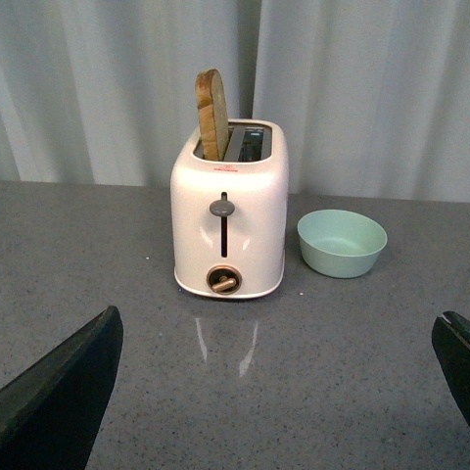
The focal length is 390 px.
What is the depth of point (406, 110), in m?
0.634
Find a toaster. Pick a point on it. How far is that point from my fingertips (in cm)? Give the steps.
Where the fingertips would meet: at (273, 323), depth ~ 10.2 cm
Toaster: at (230, 201), depth ~ 38.4 cm
Ahead = object depth - fingertip depth = 38.4 - 10.2 = 28.2 cm
Right of the fingertips ~ -1.8 cm
Down from the fingertips ~ -6.0 cm
Distance = sqrt(ahead**2 + right**2 + down**2) = sqrt(28.2**2 + (-1.8)**2 + (-6.0)**2) = 28.9 cm
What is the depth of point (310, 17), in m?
0.569
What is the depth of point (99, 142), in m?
0.704
